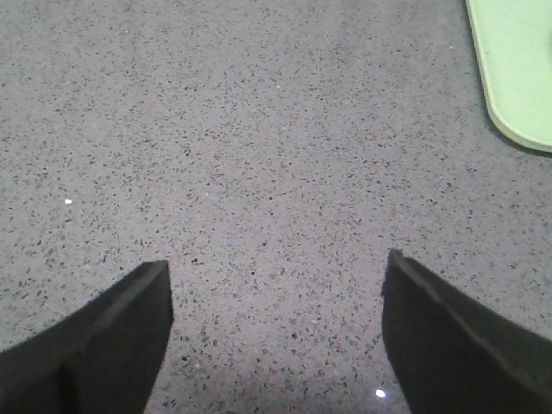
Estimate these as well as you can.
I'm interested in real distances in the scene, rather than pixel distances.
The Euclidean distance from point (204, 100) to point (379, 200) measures 14 centimetres.
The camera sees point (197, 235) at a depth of 24 centimetres.
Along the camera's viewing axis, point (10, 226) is 24 centimetres out.
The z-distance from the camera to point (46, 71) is 31 centimetres.
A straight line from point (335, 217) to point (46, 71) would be 24 centimetres long.
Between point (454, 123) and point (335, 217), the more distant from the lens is point (454, 123).
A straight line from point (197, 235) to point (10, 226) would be 10 centimetres long.
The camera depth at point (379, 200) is 27 centimetres.
